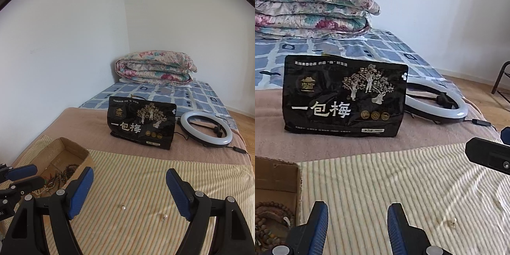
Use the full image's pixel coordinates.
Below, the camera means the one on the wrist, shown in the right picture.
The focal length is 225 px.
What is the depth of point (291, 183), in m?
0.308
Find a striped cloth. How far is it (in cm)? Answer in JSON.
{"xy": [392, 184], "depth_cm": 36.7}
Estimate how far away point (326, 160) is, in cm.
38.2
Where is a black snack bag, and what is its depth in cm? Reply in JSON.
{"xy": [344, 97], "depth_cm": 41.6}
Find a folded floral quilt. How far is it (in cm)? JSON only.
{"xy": [301, 9], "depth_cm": 90.5}
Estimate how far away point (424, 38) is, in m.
1.586
